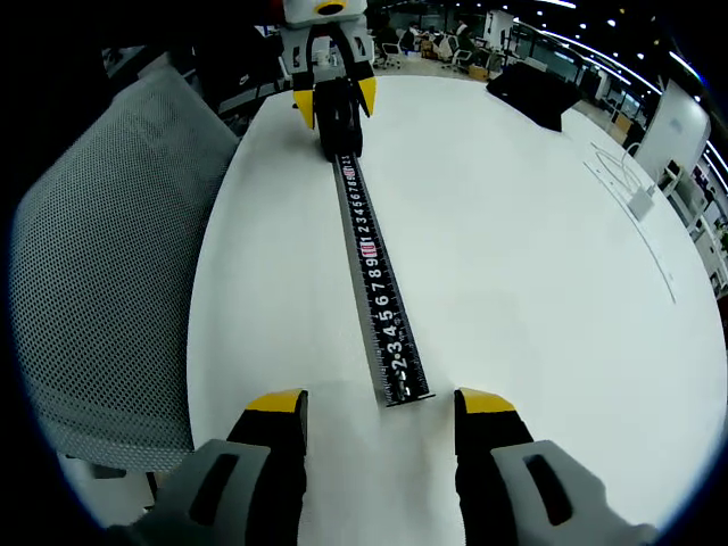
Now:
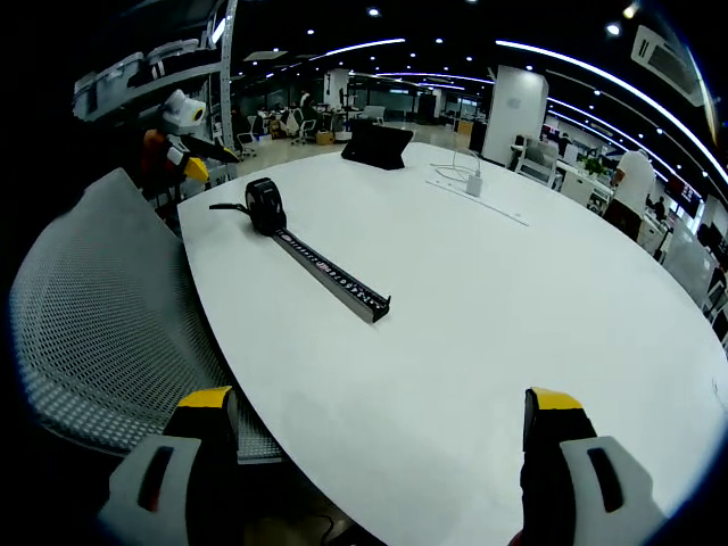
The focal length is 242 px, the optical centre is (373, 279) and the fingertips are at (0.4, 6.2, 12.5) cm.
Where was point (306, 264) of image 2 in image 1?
[348, 233]
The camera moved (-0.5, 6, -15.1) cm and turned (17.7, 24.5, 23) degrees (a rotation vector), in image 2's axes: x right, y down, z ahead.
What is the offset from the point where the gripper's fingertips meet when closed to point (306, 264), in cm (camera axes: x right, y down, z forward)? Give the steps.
In image 1: (348, 233)
Lens distortion: small
Without the rotation = (348, 233) rotated by (-17.7, -24.5, -23) degrees = (230, 345)
Parallax in y = 345 - 264 = 81 px
Pixels from centre = 345 - 279 = 66 px
Depth = (focal length * move down - pixels from centre * move ahead) / parallax = (242 * 6 - 66 * (-15.1)) / 81 = (1452 - (-996.6)) / 81 = 2448.6 / 81 = 30.2 cm
Right of the camera ~ -8.6 cm
Down from the camera ~ -1.9 cm
Offset = (right, down, depth) - fingertips = (-8.6, -1.9, 30.2) - (0.4, 6.2, 12.5) = (-9.0, -8.1, 17.7) cm
Between the fingers? no
